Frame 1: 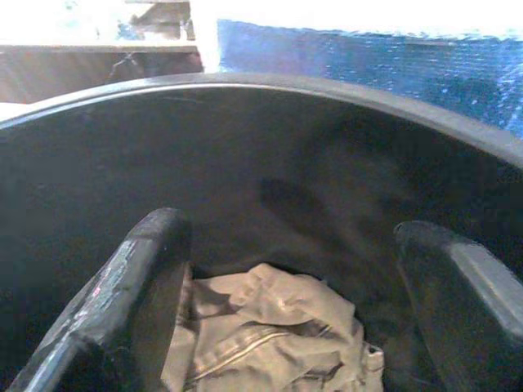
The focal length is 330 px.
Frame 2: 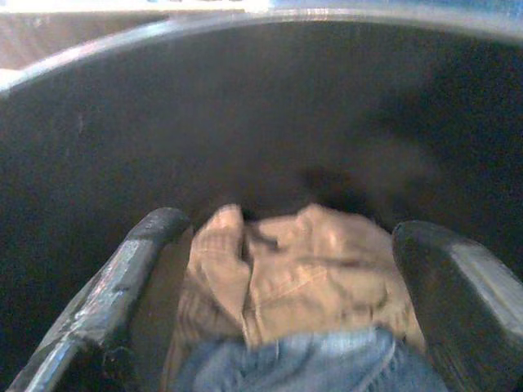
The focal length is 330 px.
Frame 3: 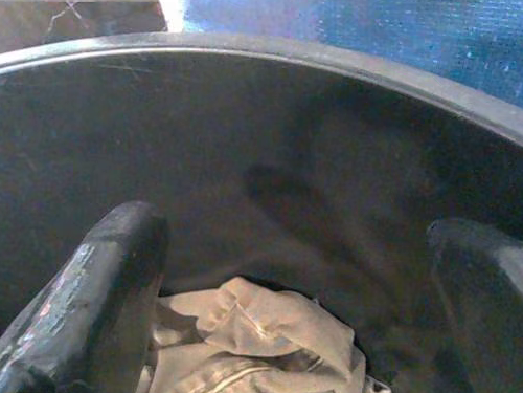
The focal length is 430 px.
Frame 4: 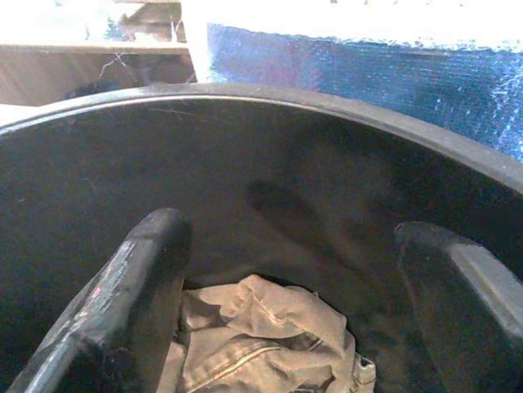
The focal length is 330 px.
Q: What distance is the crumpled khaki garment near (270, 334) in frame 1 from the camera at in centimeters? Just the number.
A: 21.4
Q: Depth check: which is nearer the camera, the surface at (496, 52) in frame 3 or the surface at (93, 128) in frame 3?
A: surface at (93, 128) in frame 3
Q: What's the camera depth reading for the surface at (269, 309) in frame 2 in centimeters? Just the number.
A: 21.8
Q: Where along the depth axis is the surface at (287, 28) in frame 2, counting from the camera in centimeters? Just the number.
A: 15.6
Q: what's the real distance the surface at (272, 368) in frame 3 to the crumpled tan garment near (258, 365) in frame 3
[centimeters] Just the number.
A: 0.8
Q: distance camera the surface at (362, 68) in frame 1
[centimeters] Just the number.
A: 24.1
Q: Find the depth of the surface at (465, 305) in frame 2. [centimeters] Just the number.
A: 6.6
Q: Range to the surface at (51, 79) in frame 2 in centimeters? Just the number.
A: 16.7
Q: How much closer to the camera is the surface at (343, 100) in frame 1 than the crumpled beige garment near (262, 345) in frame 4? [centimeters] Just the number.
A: 7.9
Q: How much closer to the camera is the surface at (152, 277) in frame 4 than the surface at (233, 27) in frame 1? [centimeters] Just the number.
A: 19.3
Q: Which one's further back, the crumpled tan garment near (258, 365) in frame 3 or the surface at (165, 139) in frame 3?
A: crumpled tan garment near (258, 365) in frame 3
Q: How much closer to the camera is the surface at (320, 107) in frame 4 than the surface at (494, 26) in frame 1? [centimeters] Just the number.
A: 6.0
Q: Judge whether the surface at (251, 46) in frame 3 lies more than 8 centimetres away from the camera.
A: yes
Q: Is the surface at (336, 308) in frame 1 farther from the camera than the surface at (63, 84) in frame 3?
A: yes
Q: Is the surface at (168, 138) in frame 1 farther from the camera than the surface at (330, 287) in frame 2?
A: no
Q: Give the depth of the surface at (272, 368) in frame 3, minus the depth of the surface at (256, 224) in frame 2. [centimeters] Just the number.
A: -5.1
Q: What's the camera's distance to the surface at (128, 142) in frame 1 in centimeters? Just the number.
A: 17.1
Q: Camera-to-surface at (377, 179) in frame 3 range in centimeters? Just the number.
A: 14.9
